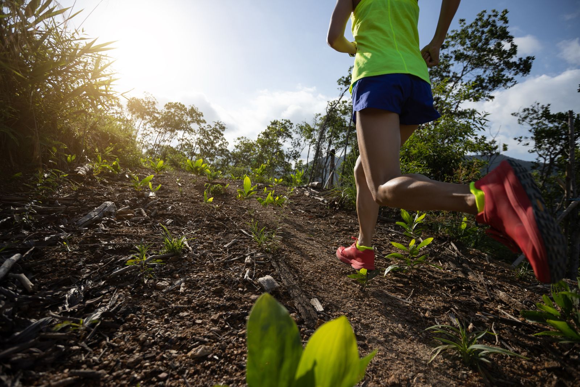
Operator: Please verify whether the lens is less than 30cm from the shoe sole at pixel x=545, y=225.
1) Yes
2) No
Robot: 2
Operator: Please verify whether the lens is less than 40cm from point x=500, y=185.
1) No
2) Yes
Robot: 1
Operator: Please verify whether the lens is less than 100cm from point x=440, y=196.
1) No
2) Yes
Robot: 2
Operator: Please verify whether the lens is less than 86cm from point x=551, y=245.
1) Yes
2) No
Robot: 1
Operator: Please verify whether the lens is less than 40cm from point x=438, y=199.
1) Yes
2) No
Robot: 2
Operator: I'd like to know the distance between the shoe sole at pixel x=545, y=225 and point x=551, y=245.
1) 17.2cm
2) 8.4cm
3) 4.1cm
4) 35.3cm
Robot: 3
